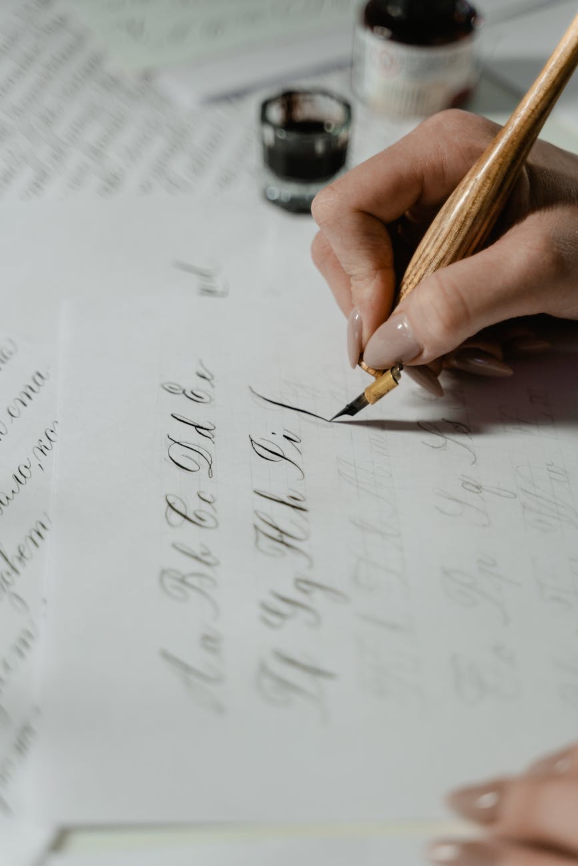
Operator: Quick check: width of the glass ink jar located at (x=303, y=144)? Use centimeters. Roughly is fine. Reply in plain English.
Robot: I'd say 3 centimetres.
Operator: What is the maximum extent of the glass ink jar located at (x=303, y=144)? Use centimeters. Roughly is fine. Reply in plain English.
Robot: That's around 4 centimetres.
Operator: Whats the length of the bottle label
Use centimeters. Roughly is fine. Reply in plain English.
Robot: 5 centimetres.
Operator: distance camera the bottle label
Use centimeters. Roughly is fine. Reply in plain English.
Robot: Roughly 47 centimetres from the viewpoint.
